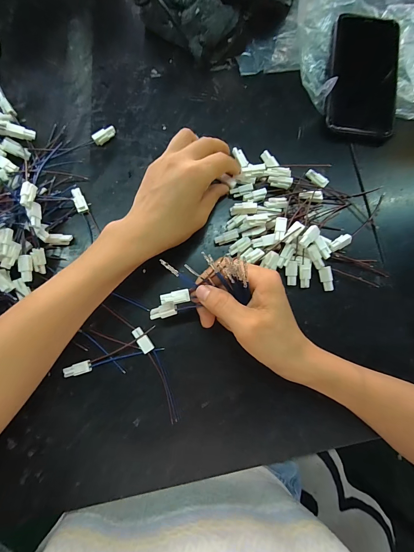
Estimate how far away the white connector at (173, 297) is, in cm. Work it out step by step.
Endpoints: (160, 300), (189, 294)
True size ≈ 2.6 cm
Size in the image = √((189 - 160)² + (300 - 294)²) = 30 px
Focal length ≈ 280 px
Depth = focal length × true size / size in the image = 280 × 2.6 / 30 = 24.3 cm
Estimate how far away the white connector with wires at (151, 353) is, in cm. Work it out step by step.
Endpoints: (147, 330), (172, 424)
True size ≈ 9.3 cm
Size in the image = √((172 - 147)² + (424 - 330)²) = 97 px
Depth = focal length × true size / size in the image = 280 × 9.3 / 97 = 26.8 cm
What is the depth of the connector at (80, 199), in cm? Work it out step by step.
Endpoints: (74, 188), (84, 213)
True size ≈ 2.8 cm
Size in the image = √((84 - 74)² + (213 - 188)²) = 27 px
Depth = focal length × true size / size in the image = 280 × 2.8 / 27 = 29.0 cm
